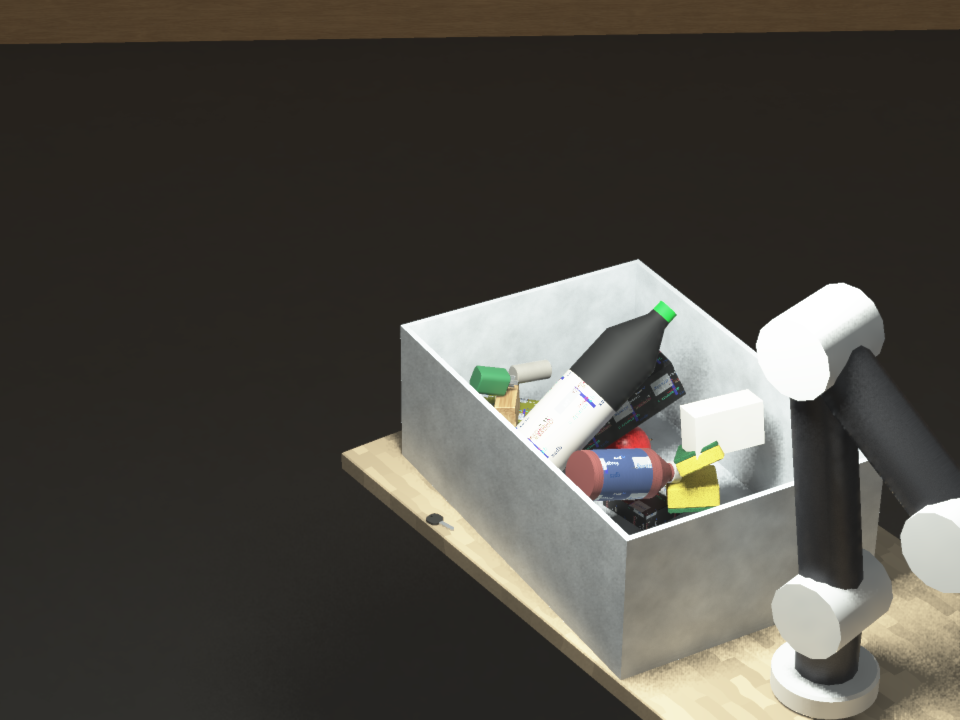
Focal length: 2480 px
more distant: the block @ (723,422) or pixel (600,130) - Pixel (600,130)
depth at the bottle @ (620,473) - 3.34 meters
depth reading for the cylinder @ (531,371) - 3.53 meters
the sponge @ (694,492) camera depth - 3.41 meters
larger camera distance pixel (447,162) or pixel (448,475) - Pixel (447,162)
